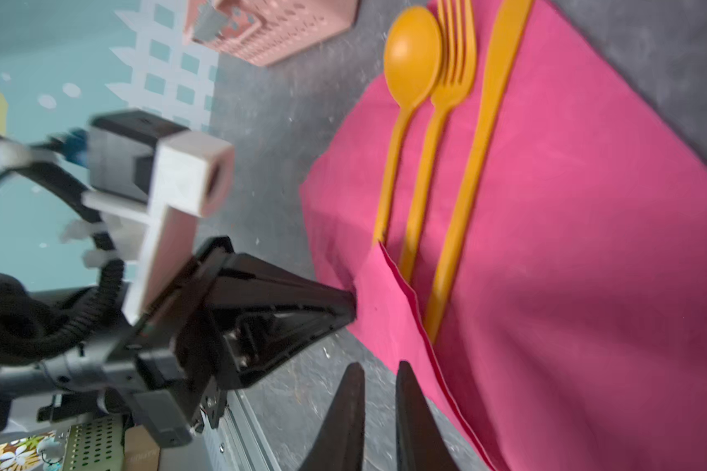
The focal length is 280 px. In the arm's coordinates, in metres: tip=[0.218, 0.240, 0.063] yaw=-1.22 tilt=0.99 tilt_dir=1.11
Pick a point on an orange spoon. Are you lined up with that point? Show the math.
Orange spoon: at (413, 50)
Going straight down, the gripper lands at: (454, 354)
Offset right in the picture ≈ -0.004 m
Offset up in the picture ≈ 0.141 m
Picture right, in the arm's axes = (cos(yaw), sin(yaw)) = (cos(-1.22), sin(-1.22)) = (0.344, -0.939)
Picture up, in the arm's axes = (-sin(yaw), cos(yaw)) = (0.939, 0.344)
Move = offset right × picture right + offset up × picture up = -0.004 × (0.344, -0.939) + 0.141 × (0.939, 0.344) = (0.131, 0.052) m
New position = tip + move = (0.218, 0.240) + (0.131, 0.052) = (0.349, 0.292) m
Distance to move = √(0.131² + 0.052²) = 0.141 m
Lined up (within 0.02 m)? 0.141 ≥ 0.02, so no
